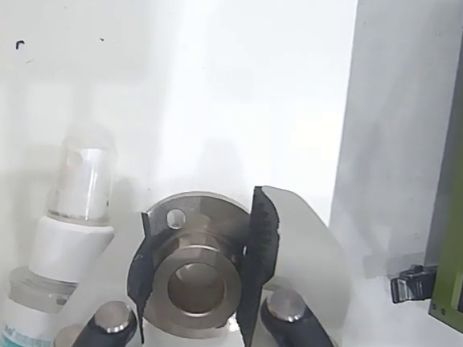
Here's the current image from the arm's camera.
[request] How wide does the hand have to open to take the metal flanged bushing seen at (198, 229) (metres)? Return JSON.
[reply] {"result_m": 0.025}
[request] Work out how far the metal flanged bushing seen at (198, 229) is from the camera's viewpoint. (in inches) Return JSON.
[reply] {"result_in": 4.7}
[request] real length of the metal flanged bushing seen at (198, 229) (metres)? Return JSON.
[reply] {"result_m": 0.046}
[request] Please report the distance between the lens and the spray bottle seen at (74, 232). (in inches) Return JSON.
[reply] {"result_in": 5.7}
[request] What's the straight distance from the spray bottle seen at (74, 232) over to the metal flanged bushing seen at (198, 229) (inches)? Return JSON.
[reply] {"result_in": 2.1}
